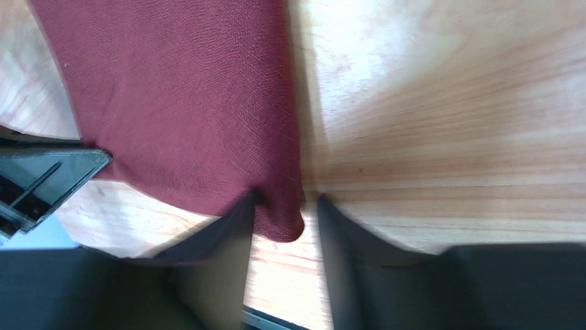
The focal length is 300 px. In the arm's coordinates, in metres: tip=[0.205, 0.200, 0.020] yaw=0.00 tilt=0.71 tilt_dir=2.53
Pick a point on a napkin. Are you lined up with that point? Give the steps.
Napkin: at (178, 103)
Going straight down, the gripper lands at: (288, 197)
Gap right in the image ≈ -0.071 m
Gap up in the image ≈ 0.039 m
Image right, in the arm's axes = (cos(yaw), sin(yaw)) = (cos(0.00), sin(0.00)) = (1.000, 0.000)
Image up, in the arm's axes = (-sin(yaw), cos(yaw)) = (0.000, 1.000)
Move = gap right × image right + gap up × image up = -0.071 × (1.000, 0.000) + 0.039 × (0.000, 1.000) = (-0.071, 0.039) m
New position = tip + move = (0.205, 0.200) + (-0.071, 0.039) = (0.134, 0.239) m
Length of the move = √((-0.071)² + 0.039²) = 0.081 m
Lined up (within 0.02 m)? 0.081 ≥ 0.02, so no
